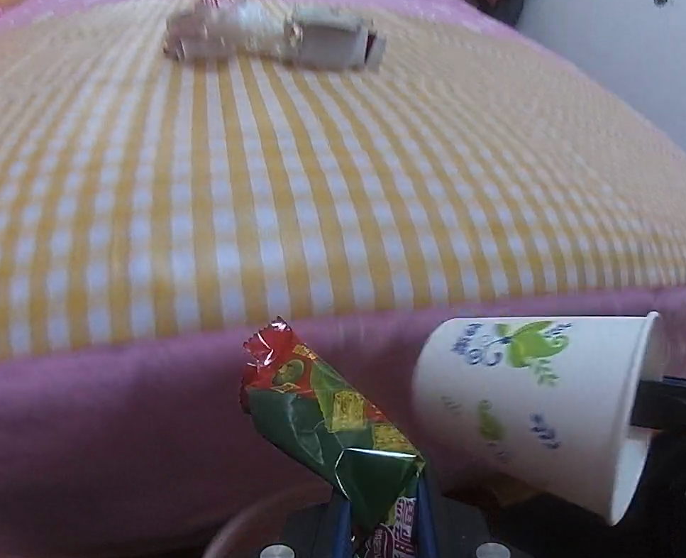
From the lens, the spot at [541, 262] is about 0.26 m away.
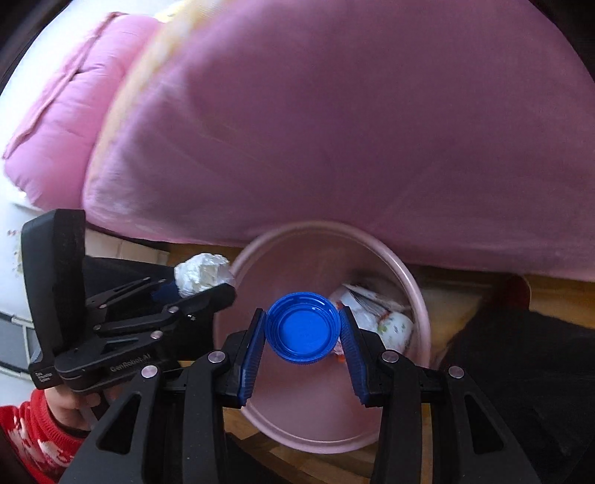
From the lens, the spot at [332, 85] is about 0.07 m away.
